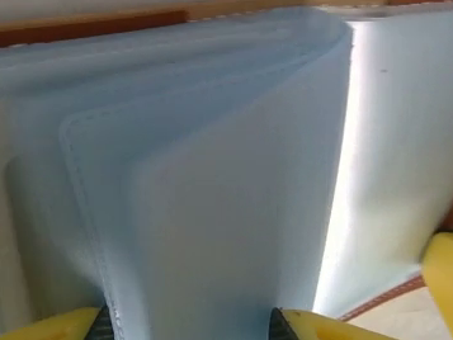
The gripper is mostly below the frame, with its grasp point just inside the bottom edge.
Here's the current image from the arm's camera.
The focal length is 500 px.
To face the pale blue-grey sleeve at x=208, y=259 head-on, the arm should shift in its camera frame up.
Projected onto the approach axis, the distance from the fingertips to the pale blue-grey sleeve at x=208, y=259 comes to 0.3 inches.
